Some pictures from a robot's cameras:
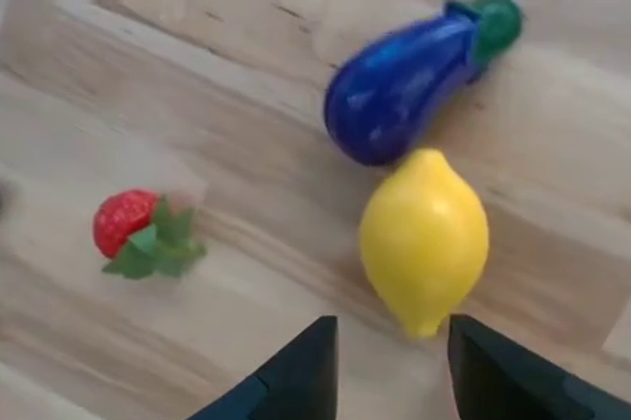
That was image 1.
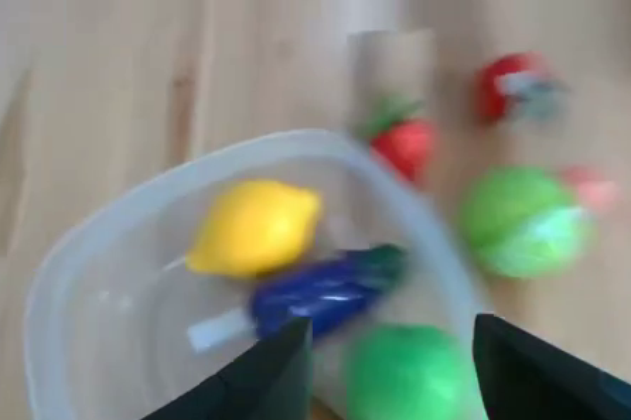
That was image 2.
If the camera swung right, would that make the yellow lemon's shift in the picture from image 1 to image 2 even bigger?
yes
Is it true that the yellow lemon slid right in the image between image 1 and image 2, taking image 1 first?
no
